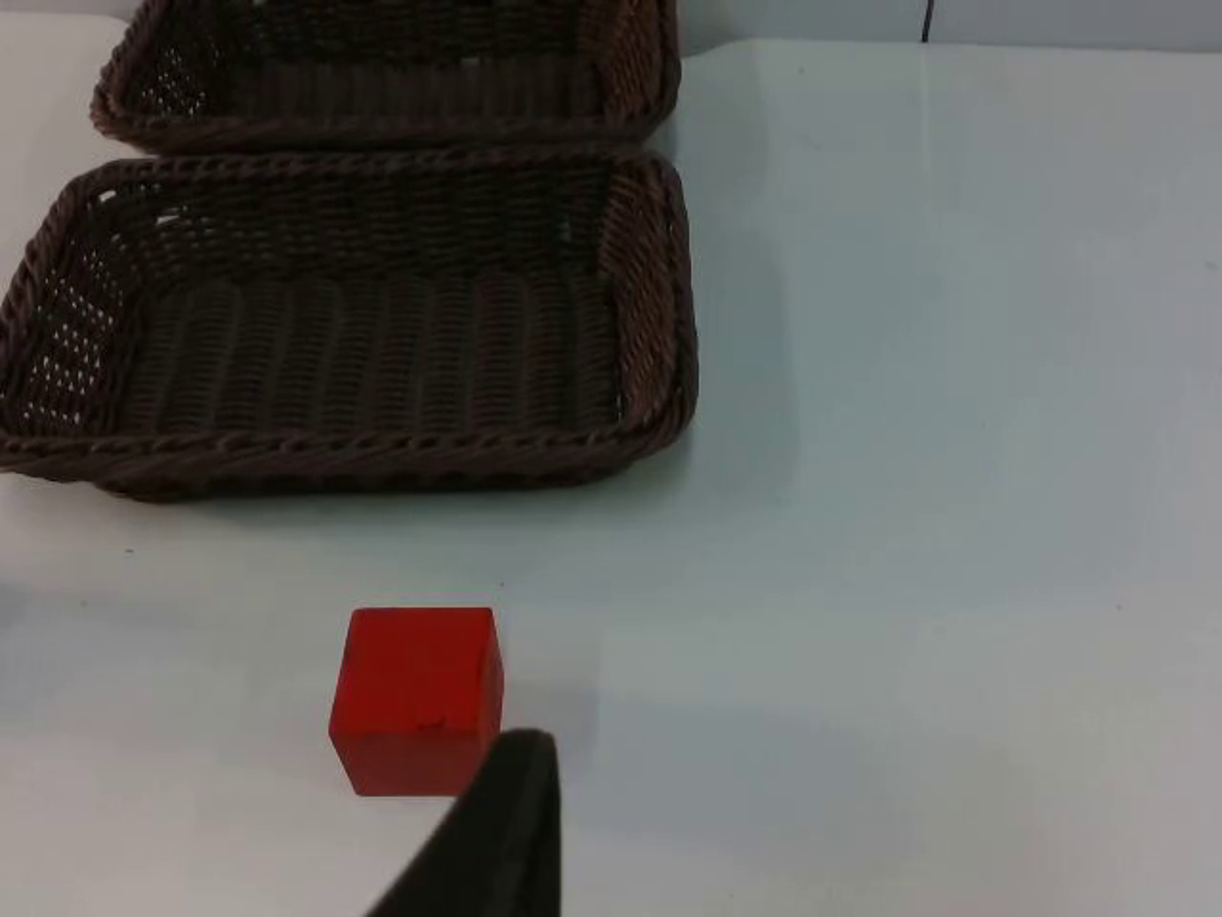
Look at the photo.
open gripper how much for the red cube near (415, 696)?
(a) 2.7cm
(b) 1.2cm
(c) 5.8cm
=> (c)
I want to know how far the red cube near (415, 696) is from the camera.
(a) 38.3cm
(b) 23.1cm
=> (a)
